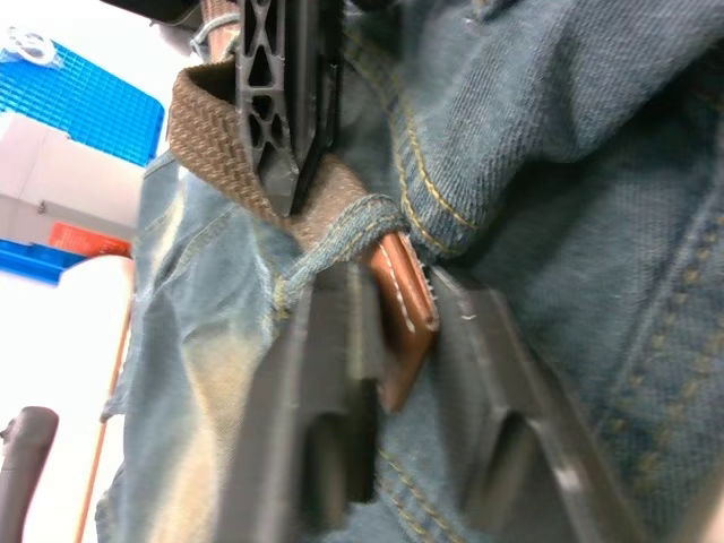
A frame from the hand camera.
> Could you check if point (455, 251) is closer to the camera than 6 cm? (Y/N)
N.
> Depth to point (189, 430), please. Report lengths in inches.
Approx. 8 in.
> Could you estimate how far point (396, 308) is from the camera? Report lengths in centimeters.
Approx. 9 cm.
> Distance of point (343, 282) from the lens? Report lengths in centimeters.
Approx. 8 cm.
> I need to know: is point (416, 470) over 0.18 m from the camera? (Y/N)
N.
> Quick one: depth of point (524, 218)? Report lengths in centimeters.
Approx. 10 cm.
